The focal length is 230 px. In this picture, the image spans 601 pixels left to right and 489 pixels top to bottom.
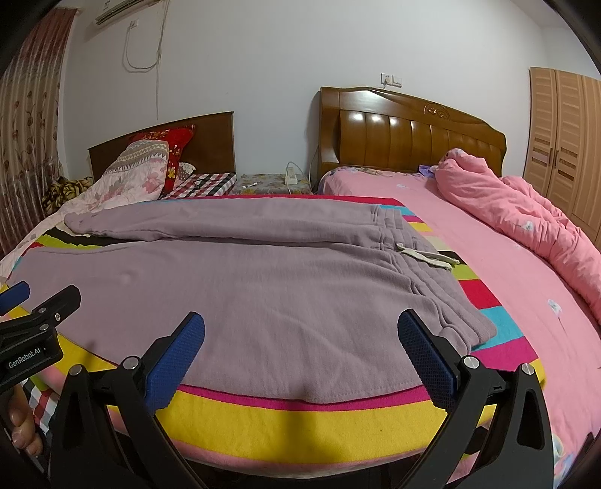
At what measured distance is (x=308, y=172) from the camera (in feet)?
5.42

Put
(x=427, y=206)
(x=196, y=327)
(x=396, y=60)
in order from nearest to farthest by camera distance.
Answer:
(x=196, y=327) → (x=427, y=206) → (x=396, y=60)

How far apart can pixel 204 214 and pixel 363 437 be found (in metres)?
0.49

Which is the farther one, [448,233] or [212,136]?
[212,136]

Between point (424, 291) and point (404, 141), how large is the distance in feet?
4.96

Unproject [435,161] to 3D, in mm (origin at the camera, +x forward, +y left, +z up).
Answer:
(1453, -1007, 666)

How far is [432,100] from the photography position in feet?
4.47

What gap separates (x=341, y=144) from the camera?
1.41 metres

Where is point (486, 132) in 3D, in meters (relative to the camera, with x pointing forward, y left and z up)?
(1.382, -1.646, 1.045)

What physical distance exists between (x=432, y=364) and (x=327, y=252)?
274 mm

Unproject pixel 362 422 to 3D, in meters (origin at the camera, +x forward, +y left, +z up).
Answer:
(0.140, -0.047, -0.135)

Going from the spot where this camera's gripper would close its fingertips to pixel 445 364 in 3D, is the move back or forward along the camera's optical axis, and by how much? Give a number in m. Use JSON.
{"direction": "back", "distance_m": 0.065}

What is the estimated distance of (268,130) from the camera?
1498 millimetres

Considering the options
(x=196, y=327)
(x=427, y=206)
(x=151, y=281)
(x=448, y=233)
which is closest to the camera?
(x=196, y=327)

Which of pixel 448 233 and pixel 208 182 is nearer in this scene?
pixel 448 233

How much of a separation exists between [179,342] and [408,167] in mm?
1746

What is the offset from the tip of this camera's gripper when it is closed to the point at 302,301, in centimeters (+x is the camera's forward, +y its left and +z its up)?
(12.6, 0.1, -2.1)

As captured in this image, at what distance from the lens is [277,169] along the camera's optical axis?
5.414 feet

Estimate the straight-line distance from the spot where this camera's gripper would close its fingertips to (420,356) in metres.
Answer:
0.07

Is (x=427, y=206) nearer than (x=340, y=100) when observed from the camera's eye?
Yes

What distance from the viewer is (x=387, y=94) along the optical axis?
1.32 metres

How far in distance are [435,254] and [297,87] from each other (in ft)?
5.06

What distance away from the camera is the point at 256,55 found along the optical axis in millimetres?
1194

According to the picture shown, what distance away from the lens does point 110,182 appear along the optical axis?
1106mm

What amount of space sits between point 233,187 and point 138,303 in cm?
123.9

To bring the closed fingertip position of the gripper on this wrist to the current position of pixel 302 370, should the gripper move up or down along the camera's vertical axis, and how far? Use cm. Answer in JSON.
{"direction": "down", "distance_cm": 6.5}

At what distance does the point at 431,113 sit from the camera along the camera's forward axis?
4.409ft
